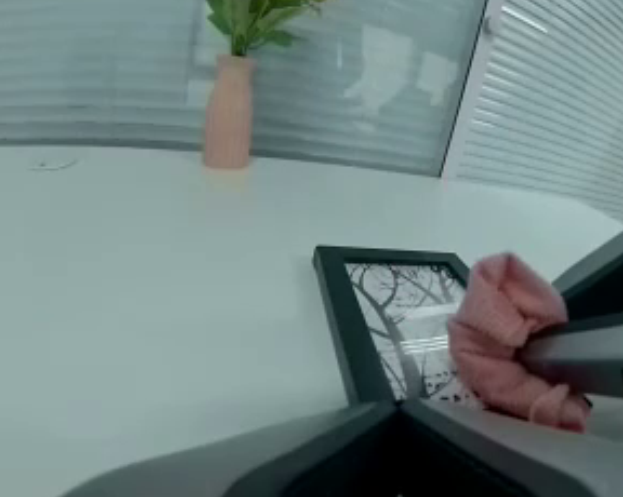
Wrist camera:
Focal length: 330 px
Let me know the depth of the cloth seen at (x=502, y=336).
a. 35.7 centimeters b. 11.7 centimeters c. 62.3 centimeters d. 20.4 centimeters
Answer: b
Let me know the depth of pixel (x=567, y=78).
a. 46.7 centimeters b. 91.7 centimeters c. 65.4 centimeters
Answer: a
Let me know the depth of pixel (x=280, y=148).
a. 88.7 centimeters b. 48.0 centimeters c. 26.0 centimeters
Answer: b
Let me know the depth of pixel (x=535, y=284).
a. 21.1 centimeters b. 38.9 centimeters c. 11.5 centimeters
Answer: c
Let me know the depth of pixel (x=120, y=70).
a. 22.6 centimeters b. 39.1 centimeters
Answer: b
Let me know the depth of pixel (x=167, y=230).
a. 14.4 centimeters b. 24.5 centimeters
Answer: b
